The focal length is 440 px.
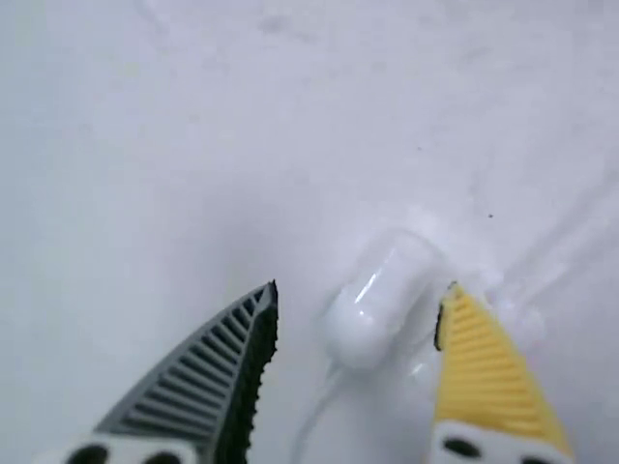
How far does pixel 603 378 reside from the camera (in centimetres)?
14.0

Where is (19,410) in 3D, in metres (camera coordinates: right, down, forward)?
(-0.157, 0.095, 0.235)

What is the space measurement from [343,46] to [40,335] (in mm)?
188

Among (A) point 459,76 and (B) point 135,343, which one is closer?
(A) point 459,76

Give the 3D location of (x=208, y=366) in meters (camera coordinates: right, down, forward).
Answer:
(-0.023, 0.029, 0.097)

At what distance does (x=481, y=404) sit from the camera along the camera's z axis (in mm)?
91

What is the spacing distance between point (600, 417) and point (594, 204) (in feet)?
0.250

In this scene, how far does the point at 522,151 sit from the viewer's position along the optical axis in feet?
0.392

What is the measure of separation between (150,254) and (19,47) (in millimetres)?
83

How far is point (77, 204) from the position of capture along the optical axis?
168mm

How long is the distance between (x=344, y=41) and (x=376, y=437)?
0.146 meters

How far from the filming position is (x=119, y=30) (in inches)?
5.36

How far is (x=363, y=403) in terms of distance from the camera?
0.559 feet

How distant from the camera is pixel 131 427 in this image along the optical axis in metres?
0.083

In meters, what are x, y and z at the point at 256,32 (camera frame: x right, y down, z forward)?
(-0.015, -0.058, 0.125)

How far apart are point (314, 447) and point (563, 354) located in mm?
106

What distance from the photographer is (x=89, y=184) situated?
0.163 meters

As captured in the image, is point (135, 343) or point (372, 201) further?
point (135, 343)

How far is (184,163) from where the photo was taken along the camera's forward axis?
0.149 meters

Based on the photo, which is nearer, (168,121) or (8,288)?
(168,121)

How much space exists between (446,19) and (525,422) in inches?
3.76
